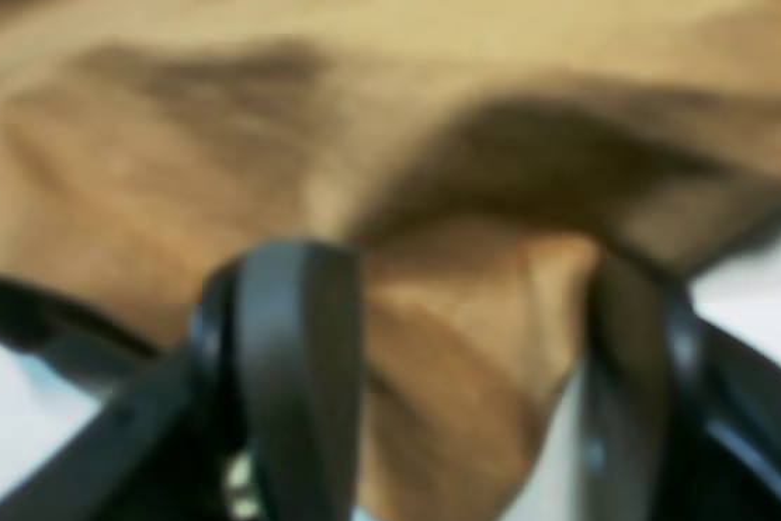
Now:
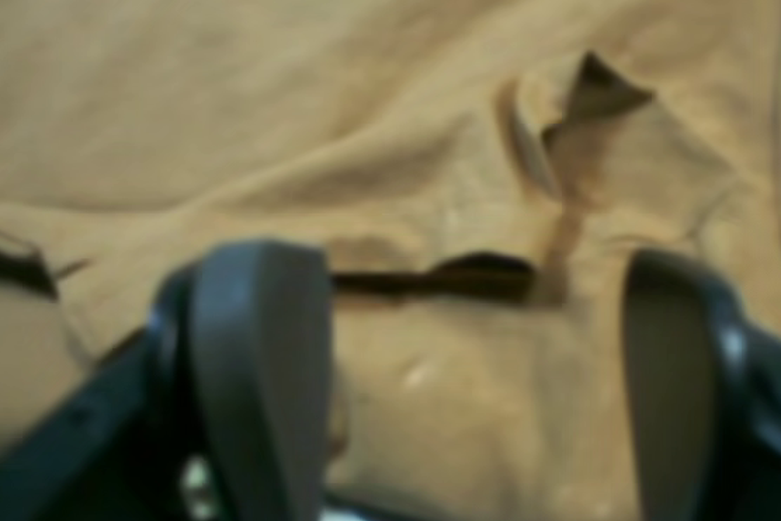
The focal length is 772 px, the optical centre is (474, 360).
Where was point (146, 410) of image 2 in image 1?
on the gripper
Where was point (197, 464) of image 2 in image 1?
on the gripper
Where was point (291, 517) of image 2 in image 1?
on the gripper
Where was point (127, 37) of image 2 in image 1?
out of view
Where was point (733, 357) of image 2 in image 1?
on the gripper
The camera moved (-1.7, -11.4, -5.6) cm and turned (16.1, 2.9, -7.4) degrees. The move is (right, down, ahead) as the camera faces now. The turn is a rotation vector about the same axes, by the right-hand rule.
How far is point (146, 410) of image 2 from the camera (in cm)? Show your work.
Match in image 1: it moves with the camera, so can't triangulate
Depth: about 8.2 cm
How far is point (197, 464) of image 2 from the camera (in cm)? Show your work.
Match in image 1: it moves with the camera, so can't triangulate
Depth: about 8.7 cm
